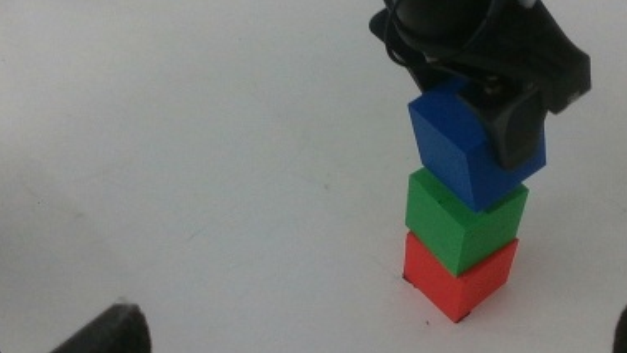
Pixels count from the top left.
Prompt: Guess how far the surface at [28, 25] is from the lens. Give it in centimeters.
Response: In camera coordinates, the surface at [28, 25] has a depth of 68.2 centimeters.

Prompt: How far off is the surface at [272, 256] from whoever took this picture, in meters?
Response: Looking through the camera, the surface at [272, 256] is about 0.517 meters away.

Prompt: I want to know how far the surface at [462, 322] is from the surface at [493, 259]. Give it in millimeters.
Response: The surface at [462, 322] and the surface at [493, 259] are 55 millimeters apart.

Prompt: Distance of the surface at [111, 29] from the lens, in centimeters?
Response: In this image, the depth of the surface at [111, 29] is roughly 67.6 centimeters.

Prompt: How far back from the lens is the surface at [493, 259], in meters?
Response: The camera sees the surface at [493, 259] at a depth of 0.451 meters.

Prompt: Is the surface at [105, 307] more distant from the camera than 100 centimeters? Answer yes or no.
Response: No

